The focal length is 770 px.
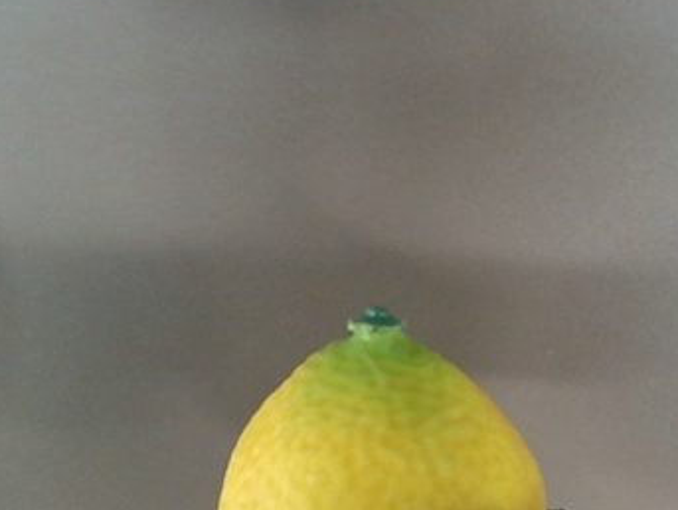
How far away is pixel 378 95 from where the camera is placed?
199mm

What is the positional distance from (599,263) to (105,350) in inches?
6.34

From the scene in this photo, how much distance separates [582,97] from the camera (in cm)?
18.4

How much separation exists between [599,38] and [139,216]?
14.0 centimetres

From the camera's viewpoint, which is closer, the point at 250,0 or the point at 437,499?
the point at 437,499

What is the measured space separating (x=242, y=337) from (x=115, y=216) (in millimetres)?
52

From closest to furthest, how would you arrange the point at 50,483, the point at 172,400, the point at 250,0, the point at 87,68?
the point at 250,0, the point at 87,68, the point at 172,400, the point at 50,483

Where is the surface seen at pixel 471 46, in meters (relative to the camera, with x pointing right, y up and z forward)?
(0.033, 0.051, 0.187)

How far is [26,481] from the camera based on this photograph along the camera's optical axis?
0.987 feet

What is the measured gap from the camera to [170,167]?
22.5 cm

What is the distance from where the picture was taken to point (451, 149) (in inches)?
7.83

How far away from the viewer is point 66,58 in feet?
0.720

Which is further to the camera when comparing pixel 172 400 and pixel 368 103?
pixel 172 400

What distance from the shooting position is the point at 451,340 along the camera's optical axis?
22.4cm

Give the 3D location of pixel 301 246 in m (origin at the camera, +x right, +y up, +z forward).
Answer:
(-0.010, 0.003, 0.224)

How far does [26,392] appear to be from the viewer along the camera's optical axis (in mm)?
280

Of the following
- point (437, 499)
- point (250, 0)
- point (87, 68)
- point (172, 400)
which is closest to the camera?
point (437, 499)

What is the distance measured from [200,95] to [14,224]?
0.079m

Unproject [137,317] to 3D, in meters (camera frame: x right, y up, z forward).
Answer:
(-0.063, -0.020, 0.252)

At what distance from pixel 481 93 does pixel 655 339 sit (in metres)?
0.084

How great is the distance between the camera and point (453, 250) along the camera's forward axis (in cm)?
21.1

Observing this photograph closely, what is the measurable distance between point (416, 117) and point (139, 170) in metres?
0.083
